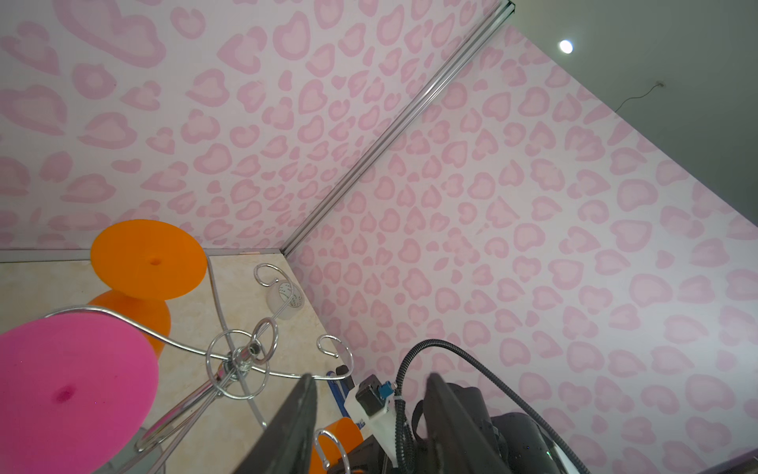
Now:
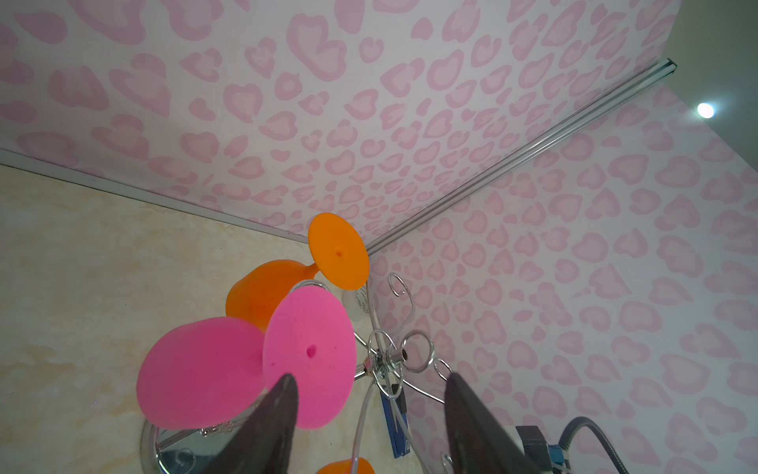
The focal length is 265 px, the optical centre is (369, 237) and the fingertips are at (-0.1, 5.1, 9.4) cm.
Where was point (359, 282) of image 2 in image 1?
[190, 287]
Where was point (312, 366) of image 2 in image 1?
[65, 411]
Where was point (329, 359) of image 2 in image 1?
[101, 393]
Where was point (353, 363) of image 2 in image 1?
[153, 385]
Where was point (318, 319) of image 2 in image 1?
[79, 351]
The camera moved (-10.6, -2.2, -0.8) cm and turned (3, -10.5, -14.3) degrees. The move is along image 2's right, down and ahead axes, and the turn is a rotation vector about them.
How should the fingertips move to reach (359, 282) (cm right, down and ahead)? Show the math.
In image 1: (190, 287)
Lens distortion: small
With the camera's turn undone = (190, 287) rotated by (-3, 10.5, 14.3) degrees = (245, 260)
Disparity in x = 245 - 359 = -114 px
Pixels from centre = 245 - 369 = -124 px
Depth = (focal length * move right - pixels from centre * move ahead) / disparity = (265 * (-10.6) - (-124) * (-0.8)) / (-114) = (-2809 - 99.2) / (-114) = -2908.2 / (-114) = 25.5 cm
Right of the camera ≈ -0.9 cm
Down from the camera ≈ 4.1 cm
Offset = (right, down, depth) - fingertips = (-0.9, 4.1, 25.5) - (-0.1, 5.1, 9.4) = (-0.8, -1.0, 16.1) cm
Would closing now pinch that exact spot? no
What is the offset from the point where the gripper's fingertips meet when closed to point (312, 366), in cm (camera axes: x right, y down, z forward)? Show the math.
In image 1: (65, 411)
Lens distortion: small
With the camera's turn undone = (65, 411) rotated by (-3, 10.5, 14.3) degrees = (125, 335)
Disparity in x = 125 - 312 = -187 px
Pixels from centre = 125 - 369 = -244 px
Depth = (focal length * move right - pixels from centre * move ahead) / disparity = (265 * (-10.6) - (-244) * (-0.8)) / (-187) = (-2809 - 195.2) / (-187) = -3004.2 / (-187) = 16.1 cm
Right of the camera ≈ -3.4 cm
Down from the camera ≈ 7.3 cm
Offset = (right, down, depth) - fingertips = (-3.4, 7.3, 16.1) - (-0.1, 5.1, 9.4) = (-3.3, 2.2, 6.7) cm
Would closing now pinch that exact spot? no
